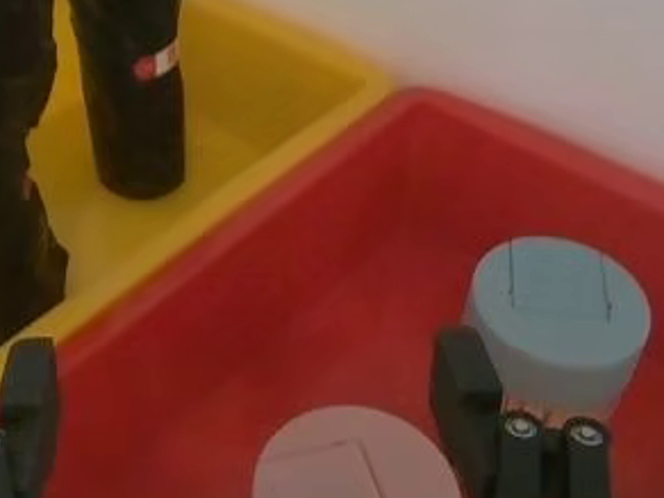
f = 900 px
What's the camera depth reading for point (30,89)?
It's 254 millimeters away.
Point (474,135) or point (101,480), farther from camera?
point (474,135)
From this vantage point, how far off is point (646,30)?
317 millimeters from the camera.
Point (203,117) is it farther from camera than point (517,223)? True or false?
True
